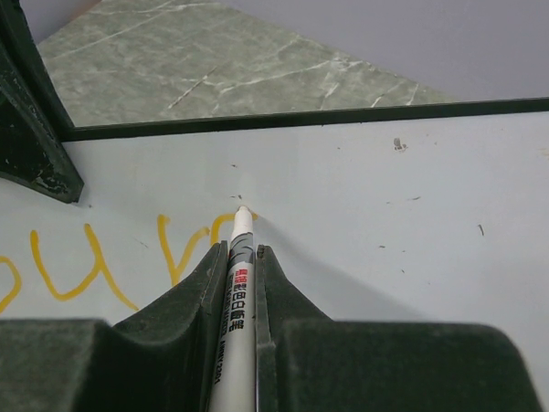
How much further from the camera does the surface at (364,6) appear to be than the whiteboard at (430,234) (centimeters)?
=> Approx. 31.0 cm.
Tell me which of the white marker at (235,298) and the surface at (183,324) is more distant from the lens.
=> The white marker at (235,298).
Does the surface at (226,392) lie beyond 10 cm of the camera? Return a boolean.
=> False
